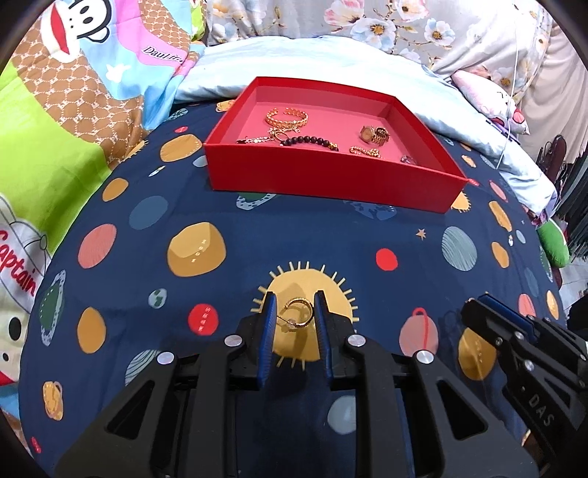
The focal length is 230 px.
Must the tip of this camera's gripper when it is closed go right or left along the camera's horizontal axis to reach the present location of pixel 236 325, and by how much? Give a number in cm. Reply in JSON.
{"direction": "left", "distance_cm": 3.5}

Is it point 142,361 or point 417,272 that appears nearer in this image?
point 142,361

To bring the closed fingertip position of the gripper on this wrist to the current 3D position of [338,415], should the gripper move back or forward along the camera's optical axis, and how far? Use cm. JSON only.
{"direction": "back", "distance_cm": 3.0}

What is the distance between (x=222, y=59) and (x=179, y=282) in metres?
0.616

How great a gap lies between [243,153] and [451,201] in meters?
0.203

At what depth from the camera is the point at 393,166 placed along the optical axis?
163mm

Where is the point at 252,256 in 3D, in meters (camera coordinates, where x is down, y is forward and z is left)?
(0.012, 0.158, 0.030)

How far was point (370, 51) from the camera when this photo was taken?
729 millimetres

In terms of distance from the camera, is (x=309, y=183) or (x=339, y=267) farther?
(x=309, y=183)

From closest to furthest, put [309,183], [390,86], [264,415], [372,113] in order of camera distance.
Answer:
[264,415] < [309,183] < [372,113] < [390,86]

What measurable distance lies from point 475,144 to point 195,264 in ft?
1.839

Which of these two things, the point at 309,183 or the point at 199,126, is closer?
the point at 309,183

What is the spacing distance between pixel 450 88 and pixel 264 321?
1.267m

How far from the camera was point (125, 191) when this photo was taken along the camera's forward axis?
0.190 m

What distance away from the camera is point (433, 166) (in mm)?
220

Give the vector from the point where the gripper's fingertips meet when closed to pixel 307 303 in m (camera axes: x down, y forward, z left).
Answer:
(0.007, 0.011, -0.009)

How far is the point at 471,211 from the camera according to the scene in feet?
0.714

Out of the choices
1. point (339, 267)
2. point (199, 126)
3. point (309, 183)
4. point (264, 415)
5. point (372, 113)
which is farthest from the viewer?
point (372, 113)

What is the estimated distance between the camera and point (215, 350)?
0.228ft

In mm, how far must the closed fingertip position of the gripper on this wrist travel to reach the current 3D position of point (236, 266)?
48

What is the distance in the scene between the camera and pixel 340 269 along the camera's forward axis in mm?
159

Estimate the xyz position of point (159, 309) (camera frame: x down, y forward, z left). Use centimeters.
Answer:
(4.6, 12.6, 9.0)

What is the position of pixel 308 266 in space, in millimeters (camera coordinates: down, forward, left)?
(19, 157, -10)

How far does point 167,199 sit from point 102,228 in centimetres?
7.5

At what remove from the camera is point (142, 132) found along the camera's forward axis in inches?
10.29

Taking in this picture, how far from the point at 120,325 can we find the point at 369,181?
0.221m

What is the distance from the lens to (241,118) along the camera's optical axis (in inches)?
9.95
